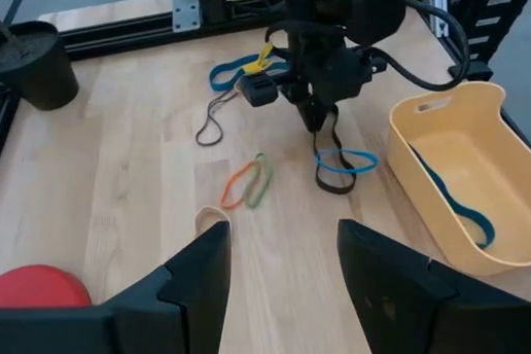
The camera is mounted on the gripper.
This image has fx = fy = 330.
forward gap from fingertips along the approach axis to the yellow bin at [499, 180] (m) = 0.273
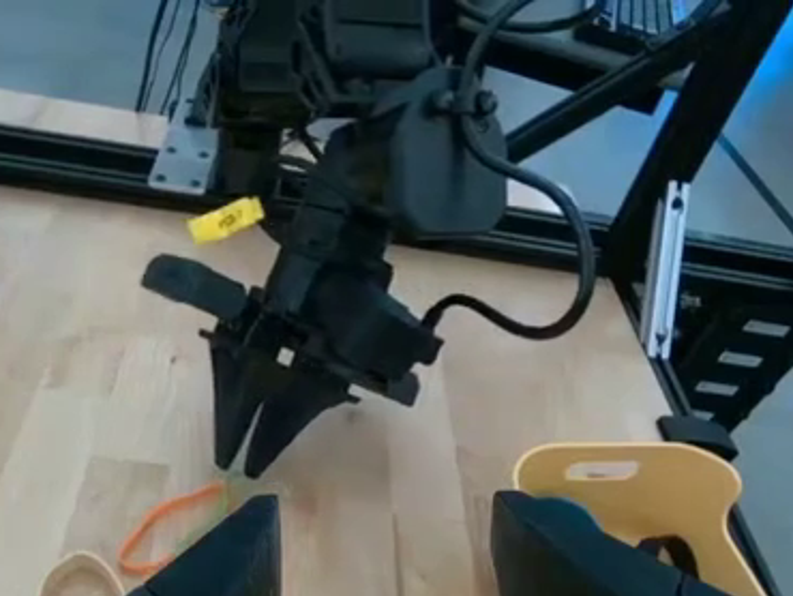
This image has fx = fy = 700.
forward gap from fingertips along the approach axis to the yellow bin at [659, 489] (m) = 0.267
